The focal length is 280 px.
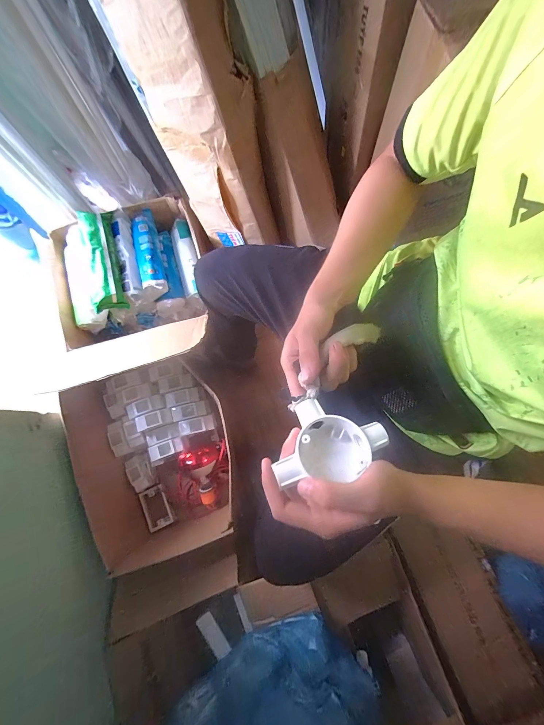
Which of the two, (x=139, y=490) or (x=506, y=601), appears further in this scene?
(x=139, y=490)

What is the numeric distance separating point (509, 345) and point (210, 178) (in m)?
0.697

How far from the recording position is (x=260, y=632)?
1.860 ft

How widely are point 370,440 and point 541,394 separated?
163 mm

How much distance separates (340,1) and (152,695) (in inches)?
55.28

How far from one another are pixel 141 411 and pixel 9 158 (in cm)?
74.0

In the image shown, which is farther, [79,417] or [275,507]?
[79,417]

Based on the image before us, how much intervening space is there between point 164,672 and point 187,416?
55.3cm

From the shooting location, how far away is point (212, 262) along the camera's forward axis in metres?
0.553

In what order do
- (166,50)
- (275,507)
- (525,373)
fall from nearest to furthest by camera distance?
(275,507)
(525,373)
(166,50)

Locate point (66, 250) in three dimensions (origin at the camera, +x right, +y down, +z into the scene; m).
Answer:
(-0.655, -0.355, 0.900)

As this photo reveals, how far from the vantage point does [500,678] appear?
1.937ft

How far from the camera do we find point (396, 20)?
494 millimetres

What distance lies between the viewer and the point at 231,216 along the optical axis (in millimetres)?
771

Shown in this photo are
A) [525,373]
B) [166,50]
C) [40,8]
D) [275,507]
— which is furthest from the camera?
[40,8]

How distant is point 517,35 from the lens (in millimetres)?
204

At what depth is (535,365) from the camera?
0.835 feet

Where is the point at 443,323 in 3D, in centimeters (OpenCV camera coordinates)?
(20.4, -4.6, 33.5)

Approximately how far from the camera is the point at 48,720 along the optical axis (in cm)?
52.2

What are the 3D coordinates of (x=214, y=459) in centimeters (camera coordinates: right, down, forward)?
(-16.8, 28.3, 82.2)

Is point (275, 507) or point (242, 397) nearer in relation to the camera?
point (275, 507)

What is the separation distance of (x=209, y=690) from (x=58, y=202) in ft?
4.087

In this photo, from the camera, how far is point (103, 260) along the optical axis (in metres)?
0.786
